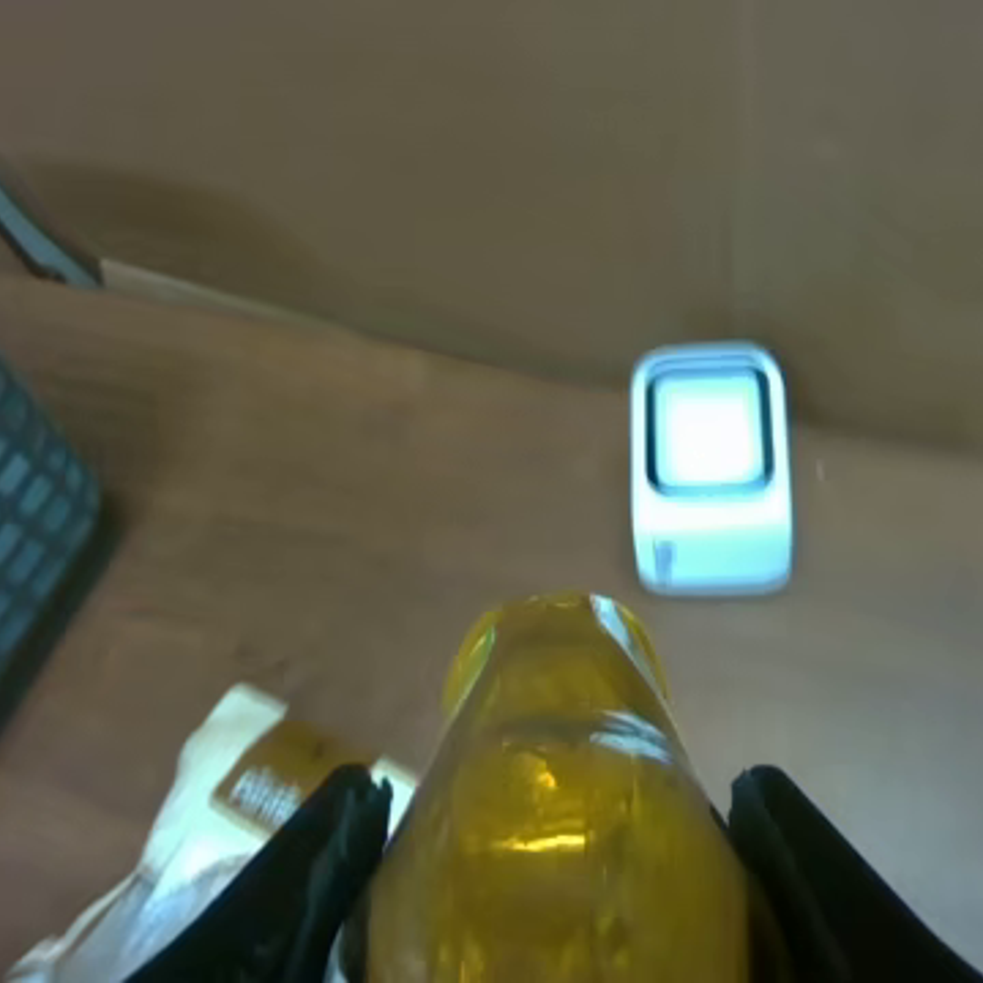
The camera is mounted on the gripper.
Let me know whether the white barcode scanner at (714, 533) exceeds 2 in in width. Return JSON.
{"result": true}
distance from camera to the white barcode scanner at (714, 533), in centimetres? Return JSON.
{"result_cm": 48.9}
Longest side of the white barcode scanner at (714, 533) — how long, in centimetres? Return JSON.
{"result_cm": 14.6}
